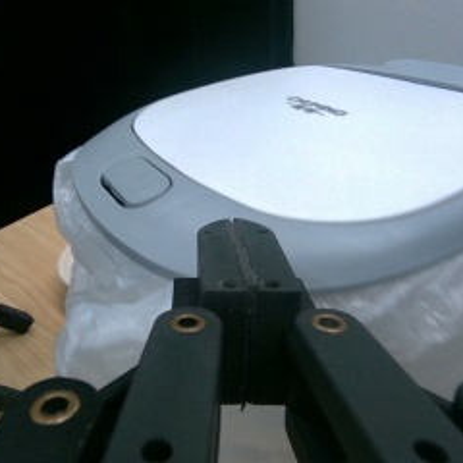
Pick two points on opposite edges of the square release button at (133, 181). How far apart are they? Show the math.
Physical size ~ 2.1 cm
Edge pixels: (112, 196), (154, 168)
Size in the image = sqrt((154 - 112)**2 + (196 - 168)**2) = 50 px
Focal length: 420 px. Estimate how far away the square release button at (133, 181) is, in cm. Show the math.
Distance = focal length * physical size / size in the image = 420 * 2.1 / 50 = 17.6 cm
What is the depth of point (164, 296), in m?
0.13
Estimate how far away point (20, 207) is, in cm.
137.4
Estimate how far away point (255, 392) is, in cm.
8.1
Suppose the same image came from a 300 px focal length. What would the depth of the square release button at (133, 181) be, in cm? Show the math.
Distance = focal length * physical size / size in the image = 300 * 2.1 / 50 = 12.6 cm
